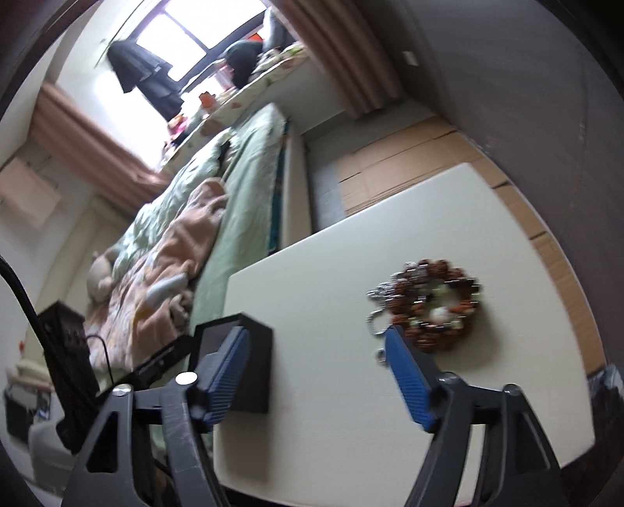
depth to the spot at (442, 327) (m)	0.175
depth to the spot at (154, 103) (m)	1.354
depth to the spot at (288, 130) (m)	1.267
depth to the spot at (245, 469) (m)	0.209
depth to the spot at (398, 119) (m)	1.179
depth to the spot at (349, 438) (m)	0.183
